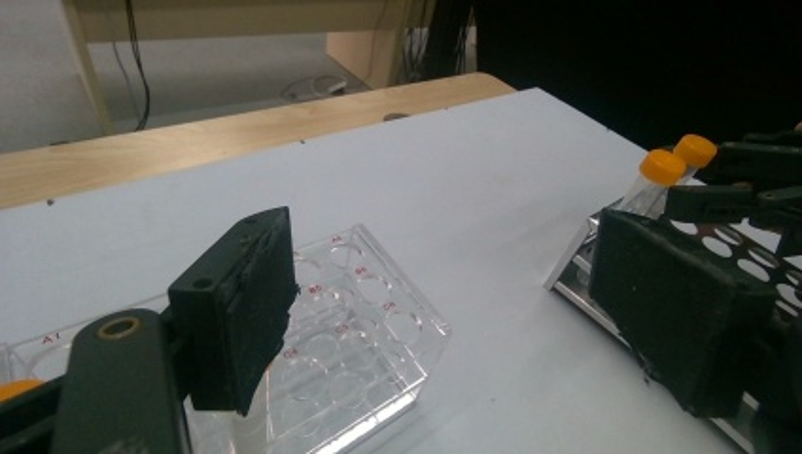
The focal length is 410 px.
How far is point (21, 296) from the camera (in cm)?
23.5
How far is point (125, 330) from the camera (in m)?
0.061
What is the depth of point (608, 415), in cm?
25.0
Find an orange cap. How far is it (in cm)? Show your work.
Pixel: (661, 165)
Edges: (645, 159), (680, 177)
Span in pixels = sqrt((680 - 645)**2 + (177 - 159)**2) = 39 px
Physical span ~ 2.1 cm
Distance from the camera = focal length * physical span / span in pixels = 410 * 2.1 / 39 = 22.1 cm
